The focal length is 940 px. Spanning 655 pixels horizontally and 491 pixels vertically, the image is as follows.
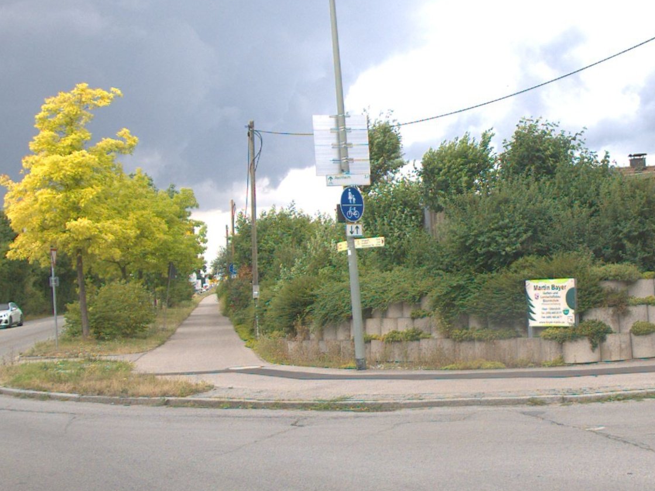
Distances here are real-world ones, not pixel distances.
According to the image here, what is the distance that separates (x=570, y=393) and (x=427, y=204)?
810cm

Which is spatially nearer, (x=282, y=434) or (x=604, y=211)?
(x=282, y=434)

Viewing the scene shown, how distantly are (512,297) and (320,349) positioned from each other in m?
5.50

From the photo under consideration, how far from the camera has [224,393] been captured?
13.7m

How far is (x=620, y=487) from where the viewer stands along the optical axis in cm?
651

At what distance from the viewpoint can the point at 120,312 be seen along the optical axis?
1278 inches

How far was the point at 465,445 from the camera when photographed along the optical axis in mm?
8611

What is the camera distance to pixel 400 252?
21.1m

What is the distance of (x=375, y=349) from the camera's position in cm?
1832

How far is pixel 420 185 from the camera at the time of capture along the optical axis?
754 inches

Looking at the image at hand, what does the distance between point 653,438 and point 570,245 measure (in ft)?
24.5

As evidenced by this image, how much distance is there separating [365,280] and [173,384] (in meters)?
5.74

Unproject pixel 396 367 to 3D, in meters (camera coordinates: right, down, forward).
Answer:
(1.17, 1.95, 15.78)

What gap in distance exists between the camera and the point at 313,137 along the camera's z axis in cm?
1652

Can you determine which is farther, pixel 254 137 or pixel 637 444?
pixel 254 137

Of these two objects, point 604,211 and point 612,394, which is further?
point 604,211

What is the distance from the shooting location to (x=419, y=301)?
17834mm

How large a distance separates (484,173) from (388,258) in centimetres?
347

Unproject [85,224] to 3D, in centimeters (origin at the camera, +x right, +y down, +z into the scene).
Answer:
(-657, -54, 2632)

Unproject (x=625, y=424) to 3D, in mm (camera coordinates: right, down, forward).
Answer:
(2989, 1708, 9244)

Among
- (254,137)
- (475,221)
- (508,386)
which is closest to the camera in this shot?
(508,386)

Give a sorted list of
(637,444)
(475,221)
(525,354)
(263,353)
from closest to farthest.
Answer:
1. (637,444)
2. (525,354)
3. (475,221)
4. (263,353)

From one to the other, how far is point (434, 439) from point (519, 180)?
28.3ft
